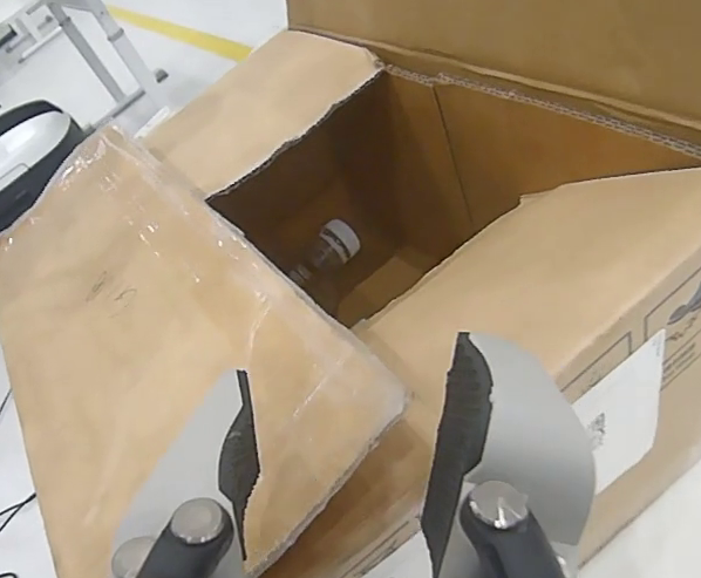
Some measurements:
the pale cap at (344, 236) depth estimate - 41 cm
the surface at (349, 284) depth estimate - 42 cm
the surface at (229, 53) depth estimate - 265 cm
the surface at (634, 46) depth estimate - 19 cm
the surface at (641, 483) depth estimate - 23 cm
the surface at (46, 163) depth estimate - 207 cm
